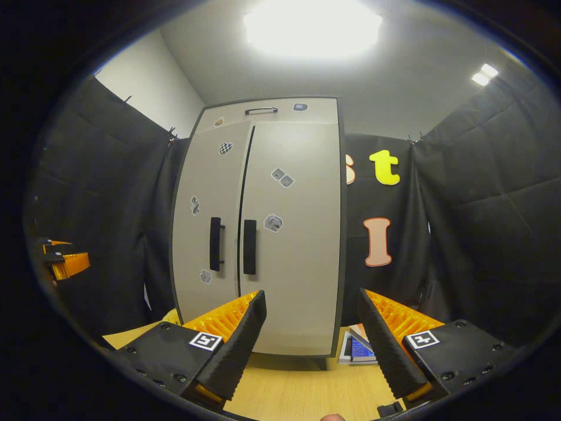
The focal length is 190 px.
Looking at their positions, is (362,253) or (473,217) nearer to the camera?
(473,217)

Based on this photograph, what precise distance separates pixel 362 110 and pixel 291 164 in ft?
5.293

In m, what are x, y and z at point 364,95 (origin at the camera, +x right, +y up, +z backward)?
(0.800, 1.366, -1.448)

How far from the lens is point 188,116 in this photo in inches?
64.75

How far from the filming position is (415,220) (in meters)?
0.942

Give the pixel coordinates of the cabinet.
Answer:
(263, 234)

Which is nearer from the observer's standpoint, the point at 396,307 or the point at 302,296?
the point at 396,307

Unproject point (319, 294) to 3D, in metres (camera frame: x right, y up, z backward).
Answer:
(0.092, -0.240, -0.419)

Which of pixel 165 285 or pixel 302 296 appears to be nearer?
pixel 302 296

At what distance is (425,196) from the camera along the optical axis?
92.0 centimetres

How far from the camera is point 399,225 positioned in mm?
971

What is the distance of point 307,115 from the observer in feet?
1.757

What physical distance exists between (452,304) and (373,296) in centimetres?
103.8

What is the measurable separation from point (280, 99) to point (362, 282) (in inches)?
42.88

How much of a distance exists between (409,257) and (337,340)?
2.654 ft

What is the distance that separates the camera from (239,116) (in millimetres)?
575

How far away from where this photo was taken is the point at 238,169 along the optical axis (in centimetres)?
52.0

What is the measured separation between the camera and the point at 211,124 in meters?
0.585
